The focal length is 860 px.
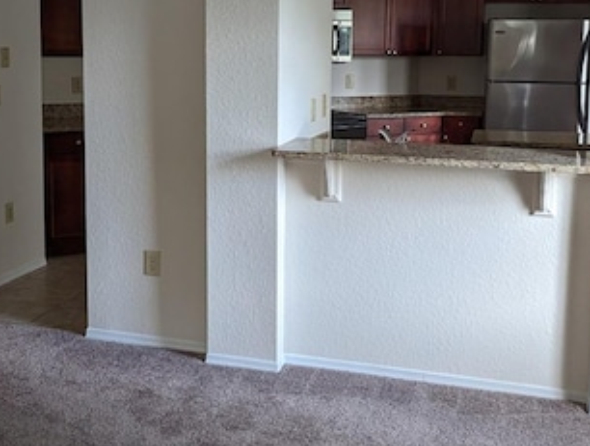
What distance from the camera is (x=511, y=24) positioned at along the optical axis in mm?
6468

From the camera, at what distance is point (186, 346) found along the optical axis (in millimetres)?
3978

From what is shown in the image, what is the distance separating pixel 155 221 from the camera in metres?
3.92

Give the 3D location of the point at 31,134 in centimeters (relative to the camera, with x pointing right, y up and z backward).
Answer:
(-160, 54, -512)

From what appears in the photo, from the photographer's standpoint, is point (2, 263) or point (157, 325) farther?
point (2, 263)

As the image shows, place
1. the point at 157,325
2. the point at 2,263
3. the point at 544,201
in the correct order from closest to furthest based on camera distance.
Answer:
the point at 544,201
the point at 157,325
the point at 2,263

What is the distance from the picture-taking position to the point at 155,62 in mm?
3764

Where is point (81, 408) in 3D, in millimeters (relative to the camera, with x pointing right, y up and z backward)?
(-826, -712, -3344)

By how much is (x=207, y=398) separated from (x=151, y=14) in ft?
5.46

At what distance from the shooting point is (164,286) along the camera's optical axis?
13.0ft

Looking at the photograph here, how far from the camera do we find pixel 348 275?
372cm

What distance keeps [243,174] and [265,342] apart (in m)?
0.73

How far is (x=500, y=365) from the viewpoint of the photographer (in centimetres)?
360

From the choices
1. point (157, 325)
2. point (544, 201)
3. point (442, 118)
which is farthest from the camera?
point (442, 118)

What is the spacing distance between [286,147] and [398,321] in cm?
87

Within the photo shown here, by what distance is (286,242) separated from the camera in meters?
3.75

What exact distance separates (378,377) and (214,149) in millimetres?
1192

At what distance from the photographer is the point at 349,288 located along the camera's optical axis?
3.73 m

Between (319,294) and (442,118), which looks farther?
(442,118)

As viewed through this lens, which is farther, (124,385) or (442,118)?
(442,118)

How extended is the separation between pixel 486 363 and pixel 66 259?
2978mm

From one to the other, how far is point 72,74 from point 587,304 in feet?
12.2

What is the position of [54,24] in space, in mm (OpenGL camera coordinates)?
(-1597, 1318, -5549)
